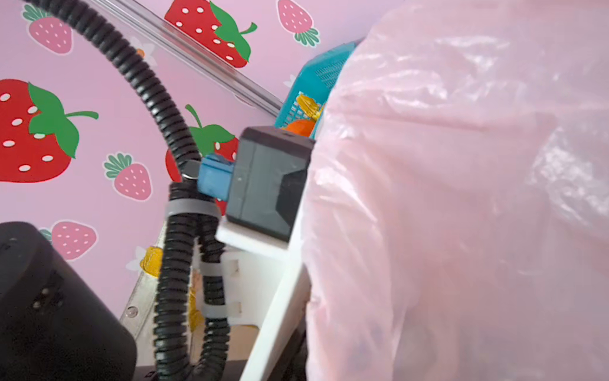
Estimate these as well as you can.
Query: Let me know the depth of pixel (58,191). I need it in cm.
Result: 75.7 cm
Query: Pixel (261,48) vs pixel (254,273): is the first one nearer the camera?
Result: no
Query: Need to know the nearer one: pixel (249,48) or pixel (82,326).
Result: pixel (82,326)
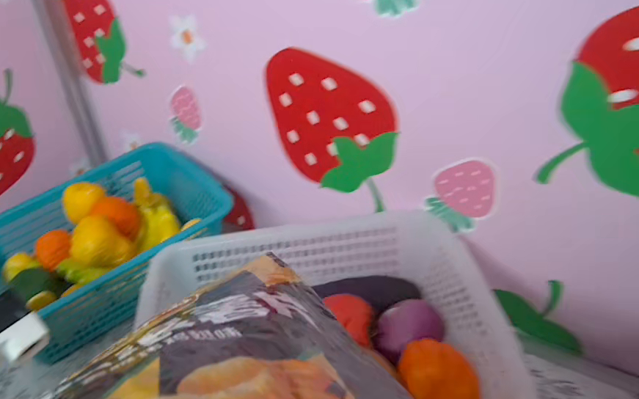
Query: Let me know the depth of pixel (249,372). I need it in cm.
Result: 9.9 cm
Query: Pixel (386,205) vs pixel (110,127): is the first one nearer the camera?
Result: yes
Query: Need to know the nearer one: pixel (230,2) or pixel (167,109).
Result: pixel (230,2)
